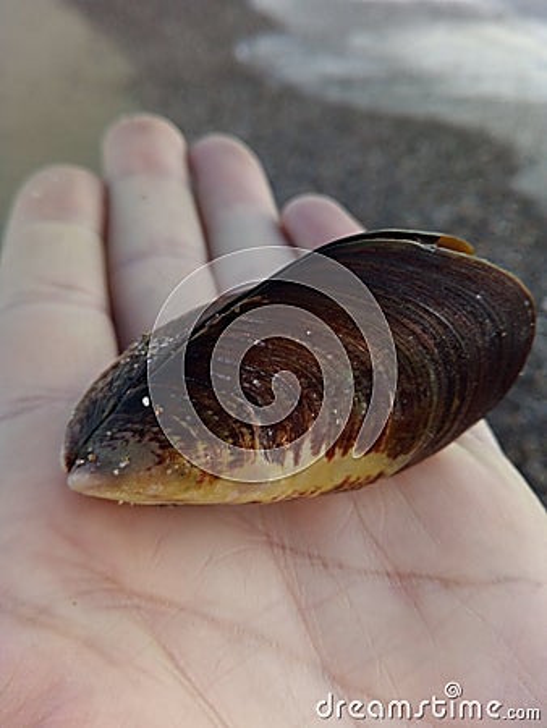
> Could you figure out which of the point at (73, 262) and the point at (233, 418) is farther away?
The point at (73, 262)
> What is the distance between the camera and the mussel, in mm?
237 mm
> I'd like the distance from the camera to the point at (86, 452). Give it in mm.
220 mm
